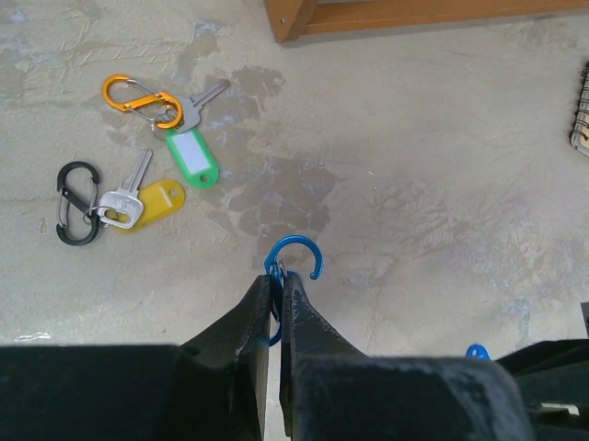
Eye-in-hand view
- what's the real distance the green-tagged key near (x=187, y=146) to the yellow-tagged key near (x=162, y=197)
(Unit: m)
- ~0.037 metres
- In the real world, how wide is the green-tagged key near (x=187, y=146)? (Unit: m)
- ~0.022 metres
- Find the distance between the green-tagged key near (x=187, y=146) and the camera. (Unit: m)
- ~0.234 metres
